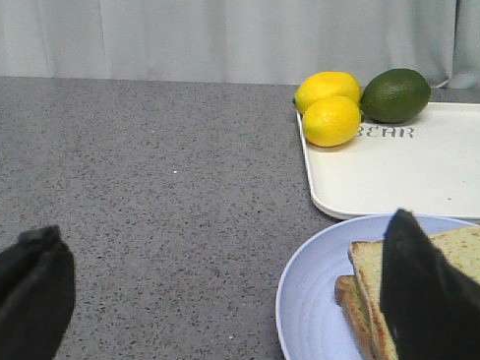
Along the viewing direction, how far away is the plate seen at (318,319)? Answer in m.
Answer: 0.331 m
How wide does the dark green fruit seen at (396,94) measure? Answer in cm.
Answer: 8.1 cm
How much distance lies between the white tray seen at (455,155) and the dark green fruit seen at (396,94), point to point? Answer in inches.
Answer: 3.9 in
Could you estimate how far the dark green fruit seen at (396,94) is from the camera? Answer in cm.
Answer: 58.6 cm
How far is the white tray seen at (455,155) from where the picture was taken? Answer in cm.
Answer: 54.7 cm
